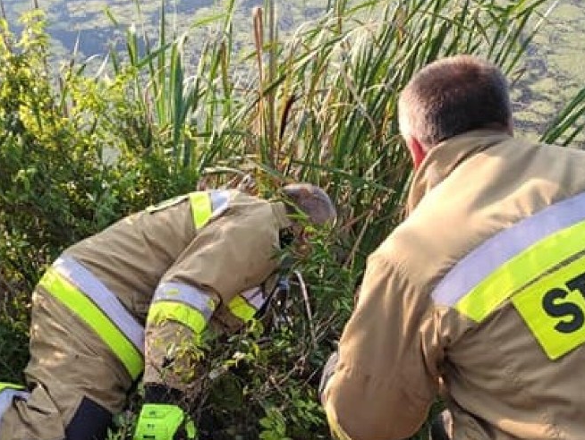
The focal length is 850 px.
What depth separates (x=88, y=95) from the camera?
8.90 feet

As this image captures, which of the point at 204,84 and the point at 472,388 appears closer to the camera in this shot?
the point at 472,388

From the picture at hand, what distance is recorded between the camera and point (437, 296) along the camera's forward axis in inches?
62.8

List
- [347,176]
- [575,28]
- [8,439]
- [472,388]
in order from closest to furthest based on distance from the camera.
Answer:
[472,388] → [8,439] → [347,176] → [575,28]

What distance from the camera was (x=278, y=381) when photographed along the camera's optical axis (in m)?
2.28

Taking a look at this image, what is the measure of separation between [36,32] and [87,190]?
527 mm

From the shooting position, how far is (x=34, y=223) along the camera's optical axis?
2.72 meters

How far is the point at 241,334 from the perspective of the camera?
2.30 metres

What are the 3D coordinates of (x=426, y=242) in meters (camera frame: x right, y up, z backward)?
(0.26, -0.04, -1.62)

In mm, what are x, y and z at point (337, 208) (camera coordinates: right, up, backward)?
(167, 41, -3126)

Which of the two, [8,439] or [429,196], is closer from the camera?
[429,196]

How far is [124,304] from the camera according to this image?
8.32 ft

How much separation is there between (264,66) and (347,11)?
39 centimetres

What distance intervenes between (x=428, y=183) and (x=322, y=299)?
0.77 metres

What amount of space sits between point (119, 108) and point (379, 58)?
37.5 inches

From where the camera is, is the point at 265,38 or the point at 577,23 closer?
the point at 265,38

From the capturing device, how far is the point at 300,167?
318 centimetres

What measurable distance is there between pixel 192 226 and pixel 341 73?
0.90 m

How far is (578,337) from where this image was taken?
1559 millimetres

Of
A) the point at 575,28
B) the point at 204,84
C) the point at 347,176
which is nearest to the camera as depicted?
the point at 347,176

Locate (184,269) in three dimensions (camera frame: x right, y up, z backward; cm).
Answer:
(-31, -14, -243)

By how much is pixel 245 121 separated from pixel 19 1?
15.6ft

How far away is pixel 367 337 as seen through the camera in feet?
5.59
